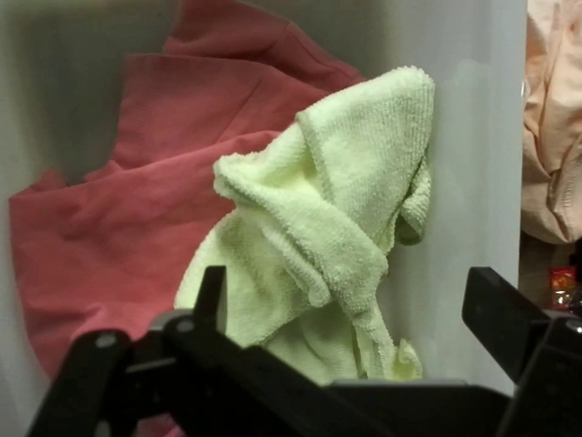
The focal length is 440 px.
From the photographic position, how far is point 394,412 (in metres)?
0.088

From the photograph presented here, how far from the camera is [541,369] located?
0.309 ft

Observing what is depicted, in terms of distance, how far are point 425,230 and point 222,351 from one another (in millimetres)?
187

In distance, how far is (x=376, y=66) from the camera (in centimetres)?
26.8

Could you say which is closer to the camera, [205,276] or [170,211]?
[205,276]

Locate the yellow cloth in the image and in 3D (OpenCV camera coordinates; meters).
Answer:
(340, 206), at (0.023, -0.006, 0.215)

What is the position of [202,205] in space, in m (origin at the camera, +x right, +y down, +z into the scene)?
(-0.054, -0.008, 0.265)

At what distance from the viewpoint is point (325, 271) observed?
21.4 cm

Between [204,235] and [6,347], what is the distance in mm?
121

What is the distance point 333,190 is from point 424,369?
146 mm

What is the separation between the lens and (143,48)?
255 millimetres

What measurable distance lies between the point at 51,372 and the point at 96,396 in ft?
0.594

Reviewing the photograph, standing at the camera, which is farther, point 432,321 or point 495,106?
point 432,321

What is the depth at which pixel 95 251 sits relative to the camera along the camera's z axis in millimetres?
253

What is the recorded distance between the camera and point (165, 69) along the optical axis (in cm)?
24.3

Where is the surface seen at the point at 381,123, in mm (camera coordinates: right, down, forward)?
(43, -46, 218)

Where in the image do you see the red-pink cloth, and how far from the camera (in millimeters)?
(116,243), 255 millimeters

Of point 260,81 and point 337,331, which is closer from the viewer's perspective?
point 260,81

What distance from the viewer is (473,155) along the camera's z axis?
205 millimetres
